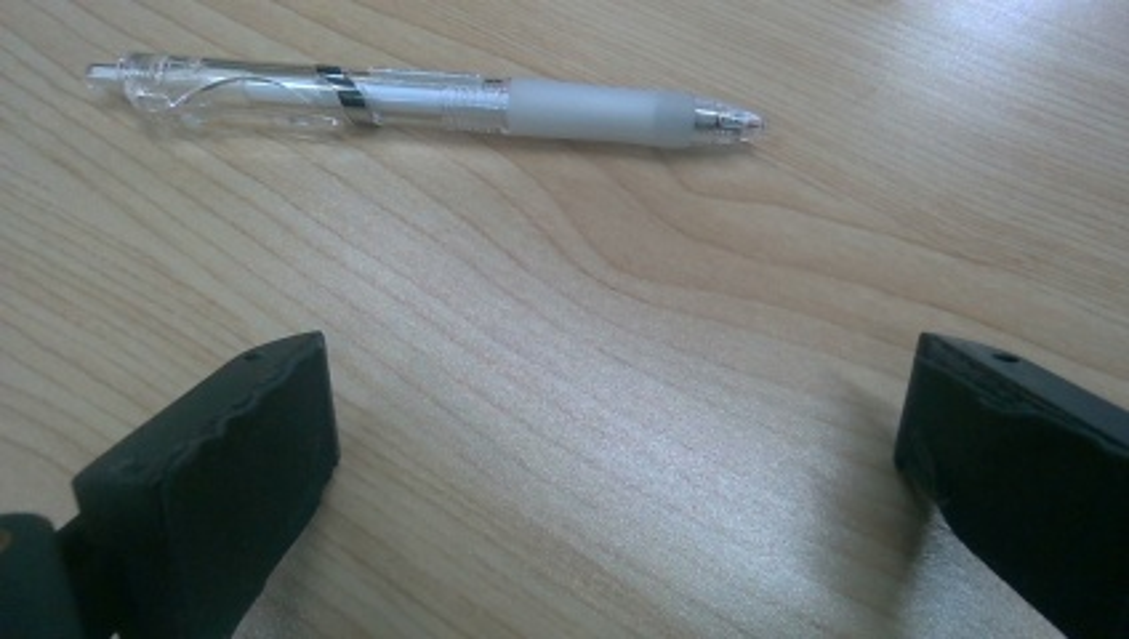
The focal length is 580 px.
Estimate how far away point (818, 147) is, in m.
0.128
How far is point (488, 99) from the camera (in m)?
0.122
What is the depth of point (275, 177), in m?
0.124
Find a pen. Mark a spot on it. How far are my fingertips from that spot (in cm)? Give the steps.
Where the fingertips would meet: at (609, 352), depth ≈ 11.2 cm
Pen: at (193, 91), depth ≈ 12.5 cm
Ahead = object depth - fingertip depth = 12.5 - 11.2 = 1.3 cm
Right of the fingertips ≈ -9.0 cm
Down from the fingertips ≈ -5.6 cm
Total distance = √(ahead² + right² + down²) = √(1.3² + (-9.0)² + (-5.6)²) = 10.7 cm
